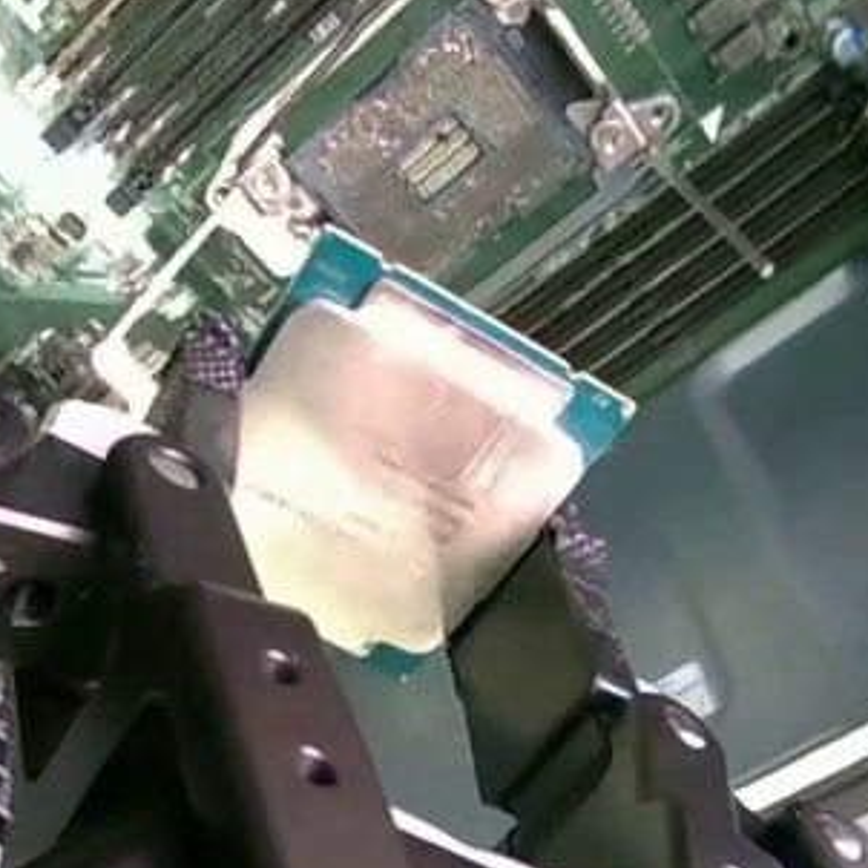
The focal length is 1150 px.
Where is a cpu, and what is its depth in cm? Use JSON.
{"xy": [435, 441], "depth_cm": 14.0}
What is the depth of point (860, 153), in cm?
27.6
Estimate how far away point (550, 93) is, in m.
0.272
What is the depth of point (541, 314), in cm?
30.4
